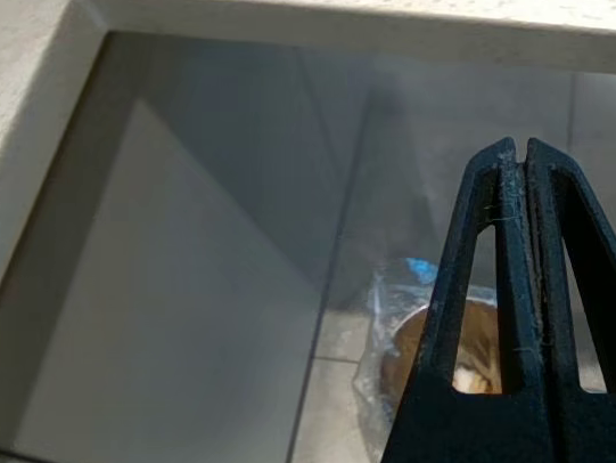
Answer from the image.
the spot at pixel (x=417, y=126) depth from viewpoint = 128 cm
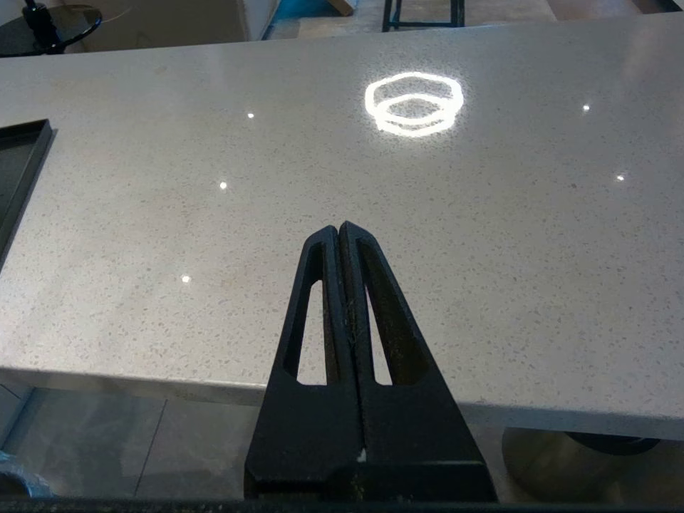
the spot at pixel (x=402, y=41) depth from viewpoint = 69 cm
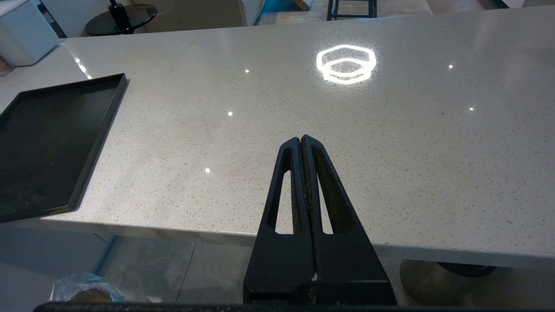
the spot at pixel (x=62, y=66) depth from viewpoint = 71 cm
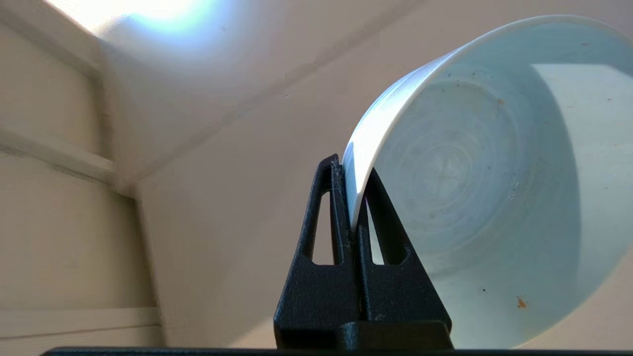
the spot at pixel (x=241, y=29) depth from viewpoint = 47 cm
